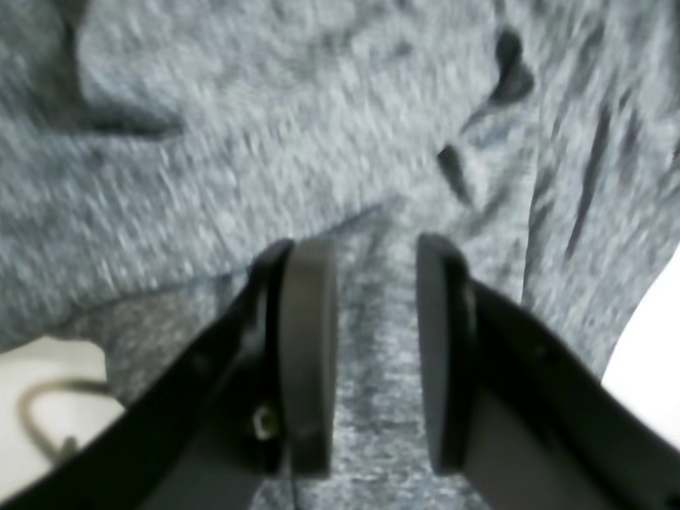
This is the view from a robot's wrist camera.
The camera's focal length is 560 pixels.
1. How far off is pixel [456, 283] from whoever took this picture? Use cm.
9.2 cm.
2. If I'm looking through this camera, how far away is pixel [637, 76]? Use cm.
22.1 cm.
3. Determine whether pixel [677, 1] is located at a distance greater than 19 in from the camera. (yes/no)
No.
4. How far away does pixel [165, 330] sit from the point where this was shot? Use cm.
17.2 cm.
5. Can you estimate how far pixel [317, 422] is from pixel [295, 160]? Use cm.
11.7 cm.
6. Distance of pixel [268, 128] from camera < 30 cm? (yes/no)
Yes.
